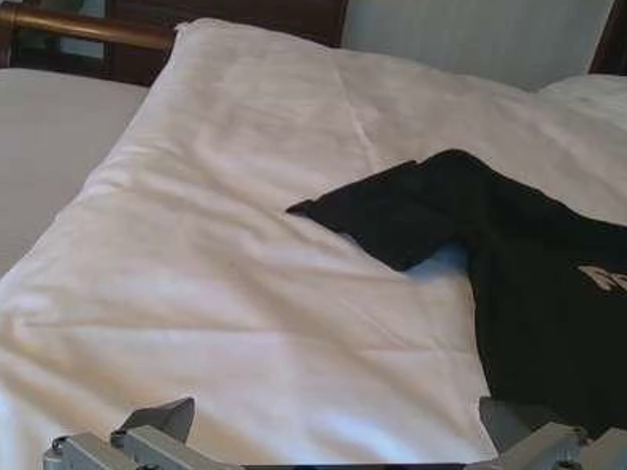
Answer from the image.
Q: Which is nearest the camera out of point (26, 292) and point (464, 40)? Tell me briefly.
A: Point (26, 292) is the nearer one.
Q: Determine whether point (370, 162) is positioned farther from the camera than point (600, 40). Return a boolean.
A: False
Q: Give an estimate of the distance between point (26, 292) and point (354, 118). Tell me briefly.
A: Approximately 62.6 cm.
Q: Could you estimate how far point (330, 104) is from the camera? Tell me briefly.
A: 100.6 cm, roughly.
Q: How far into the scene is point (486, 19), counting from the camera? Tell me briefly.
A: About 365.3 cm.
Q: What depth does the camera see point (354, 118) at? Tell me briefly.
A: It's roughly 94.5 cm from the lens.
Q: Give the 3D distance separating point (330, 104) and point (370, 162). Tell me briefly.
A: That's roughly 29.3 cm.
